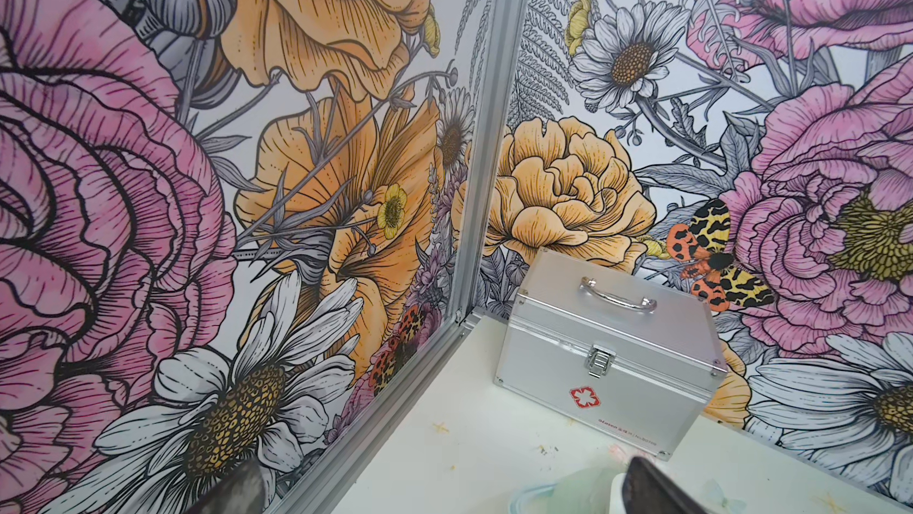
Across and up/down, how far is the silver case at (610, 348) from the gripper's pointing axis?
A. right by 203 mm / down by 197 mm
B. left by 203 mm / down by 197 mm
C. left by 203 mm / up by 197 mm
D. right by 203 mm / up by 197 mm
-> A. right by 203 mm / down by 197 mm
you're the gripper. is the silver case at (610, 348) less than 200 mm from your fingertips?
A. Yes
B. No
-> B. No
